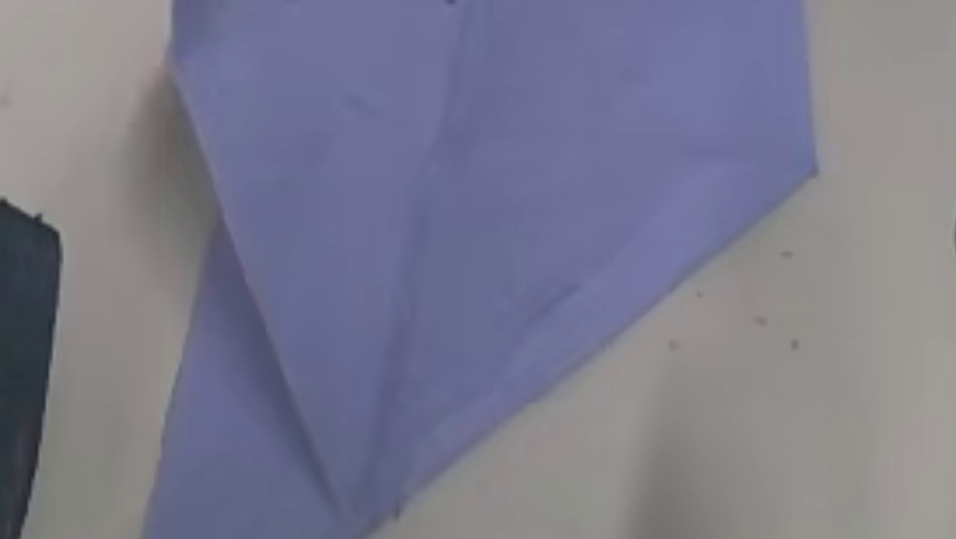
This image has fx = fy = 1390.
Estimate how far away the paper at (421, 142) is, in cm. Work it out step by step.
True size ≈ 7.5 cm
Edge pixels: (193, 121), (803, 178)
Size in pixels = √((803 − 193)² + (178 − 121)²) = 613 px
Distance = focal length × true size ÷ size in pixels = 1390 × 7.5 ÷ 613 = 17.0 cm
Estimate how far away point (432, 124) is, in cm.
17.1
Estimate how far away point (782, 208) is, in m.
0.169
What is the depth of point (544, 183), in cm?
16.9
